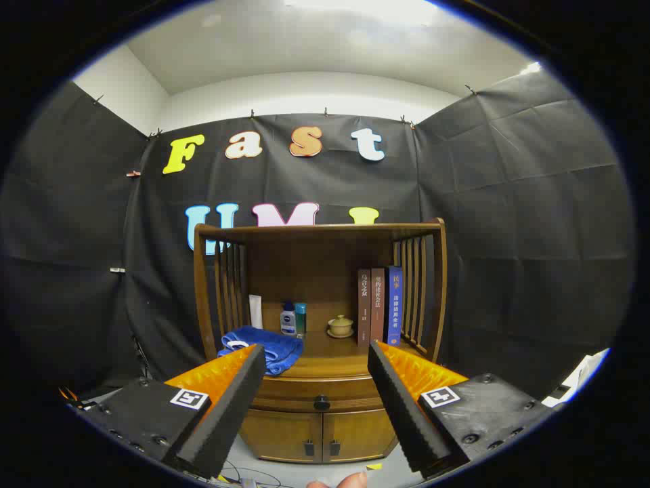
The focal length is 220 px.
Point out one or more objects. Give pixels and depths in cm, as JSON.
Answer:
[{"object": "wooden cabinet", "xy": [319, 318], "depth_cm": 74.5}, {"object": "white tube", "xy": [255, 312], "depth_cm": 67.3}, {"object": "dark round knob", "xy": [321, 402], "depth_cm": 37.2}, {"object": "countertop", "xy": [330, 356], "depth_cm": 52.8}, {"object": "blue towel", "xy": [283, 351], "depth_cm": 46.7}]

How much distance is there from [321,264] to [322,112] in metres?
1.207

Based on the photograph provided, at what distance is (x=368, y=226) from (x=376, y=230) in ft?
0.104

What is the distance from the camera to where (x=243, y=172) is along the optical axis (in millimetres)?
1126

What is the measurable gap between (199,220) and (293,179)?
57.4 cm

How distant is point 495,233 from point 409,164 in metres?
0.713

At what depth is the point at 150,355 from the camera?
875 mm

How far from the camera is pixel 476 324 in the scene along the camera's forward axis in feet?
2.661

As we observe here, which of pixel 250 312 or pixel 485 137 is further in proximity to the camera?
pixel 485 137

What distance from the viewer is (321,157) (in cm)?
117.9

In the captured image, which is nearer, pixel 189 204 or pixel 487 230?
pixel 487 230

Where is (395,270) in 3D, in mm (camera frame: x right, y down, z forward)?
(196, 82, 596)

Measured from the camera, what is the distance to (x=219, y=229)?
44.2cm

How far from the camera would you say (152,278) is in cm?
97.4

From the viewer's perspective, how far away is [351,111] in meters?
1.274

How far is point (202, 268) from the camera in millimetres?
437

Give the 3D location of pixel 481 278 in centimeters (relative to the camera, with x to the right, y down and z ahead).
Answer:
(73.0, 17.2, 83.7)

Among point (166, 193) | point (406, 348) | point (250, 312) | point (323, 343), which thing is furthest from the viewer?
point (166, 193)
